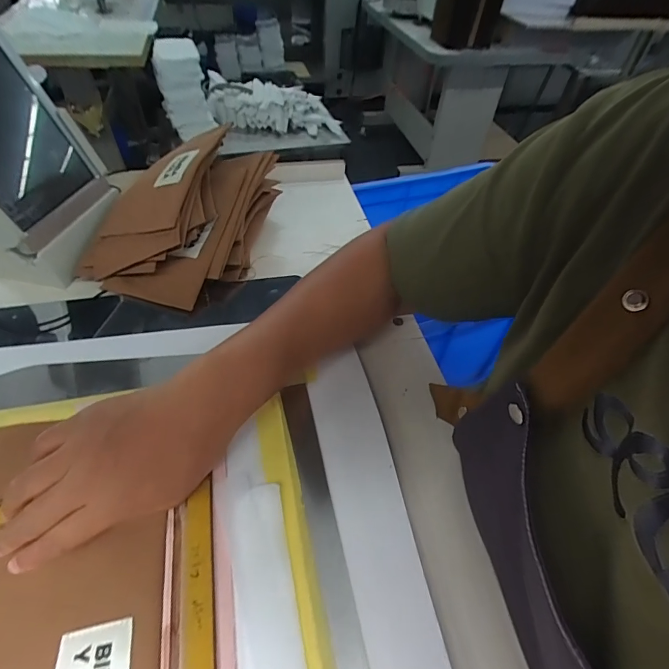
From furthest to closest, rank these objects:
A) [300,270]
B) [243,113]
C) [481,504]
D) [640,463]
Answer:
[243,113] → [300,270] → [481,504] → [640,463]

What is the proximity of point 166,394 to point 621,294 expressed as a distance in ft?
0.857

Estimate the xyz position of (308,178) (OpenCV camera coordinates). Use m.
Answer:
(-0.042, -0.246, 0.631)

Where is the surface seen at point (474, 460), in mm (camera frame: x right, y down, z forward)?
(93, 83, 266)

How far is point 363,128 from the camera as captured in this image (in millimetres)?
2554

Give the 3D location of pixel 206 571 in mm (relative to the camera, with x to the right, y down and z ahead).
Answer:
(-82, 152, 256)

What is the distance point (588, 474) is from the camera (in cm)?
20.2

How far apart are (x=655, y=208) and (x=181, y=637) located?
0.341m

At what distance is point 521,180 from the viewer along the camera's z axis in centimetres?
25.0

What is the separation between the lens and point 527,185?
9.66 inches

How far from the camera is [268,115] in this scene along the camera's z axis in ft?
5.107

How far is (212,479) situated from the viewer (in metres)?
0.296

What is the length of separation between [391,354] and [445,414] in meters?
0.111

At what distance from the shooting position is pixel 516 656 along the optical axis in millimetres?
255

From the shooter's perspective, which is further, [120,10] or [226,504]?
[120,10]

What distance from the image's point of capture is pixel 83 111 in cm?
160.3

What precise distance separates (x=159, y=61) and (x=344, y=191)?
112.1 cm

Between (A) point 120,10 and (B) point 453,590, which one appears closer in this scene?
(B) point 453,590

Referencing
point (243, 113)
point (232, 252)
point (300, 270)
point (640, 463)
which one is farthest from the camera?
point (243, 113)

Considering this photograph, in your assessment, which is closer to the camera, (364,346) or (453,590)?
(453,590)

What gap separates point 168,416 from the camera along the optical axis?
247mm

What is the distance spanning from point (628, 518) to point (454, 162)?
2360mm

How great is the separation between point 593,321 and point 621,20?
7.422ft
